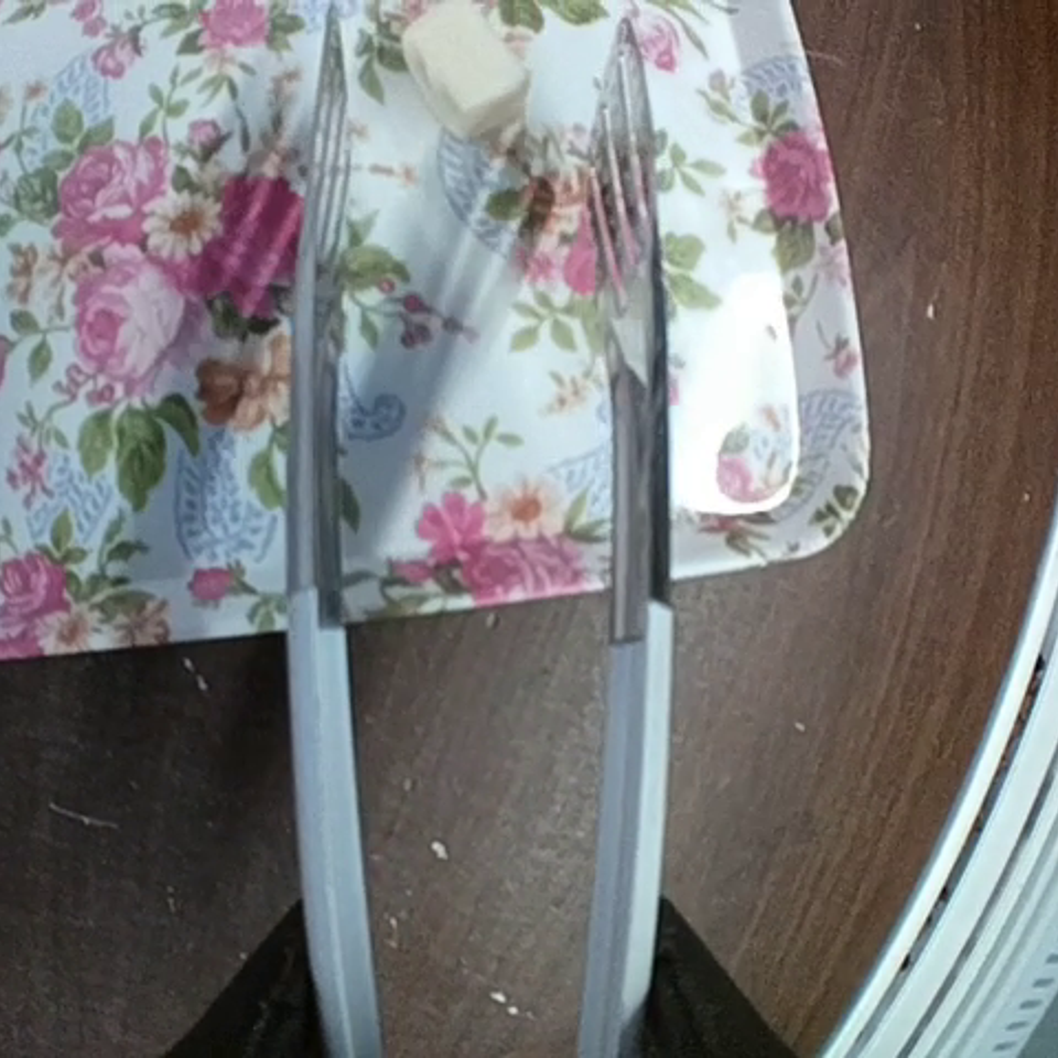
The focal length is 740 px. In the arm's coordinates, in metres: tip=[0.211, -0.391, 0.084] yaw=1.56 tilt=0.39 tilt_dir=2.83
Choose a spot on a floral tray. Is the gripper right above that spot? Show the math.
Floral tray: pixel (25, 208)
Going straight down, the gripper lands at: (442, 764)
Offset right in the image ~ -0.098 m
Offset up in the image ~ 0.129 m
Image right, in the arm's axes = (cos(yaw), sin(yaw)) = (cos(1.56), sin(1.56)) = (0.011, 1.000)
Image up, in the arm's axes = (-sin(yaw), cos(yaw)) = (-1.000, 0.011)
Move = offset right * image right + offset up * image up = -0.098 * (0.011, 1.000) + 0.129 * (-1.000, 0.011) = (-0.130, -0.097) m
New position = tip + move = (0.211, -0.391) + (-0.130, -0.097) = (0.081, -0.488) m
Length of the move = sqrt((-0.130)**2 + (-0.097)**2) = 0.162 m
Lined up (within 0.02 m)? 0.162 >= 0.02, so no
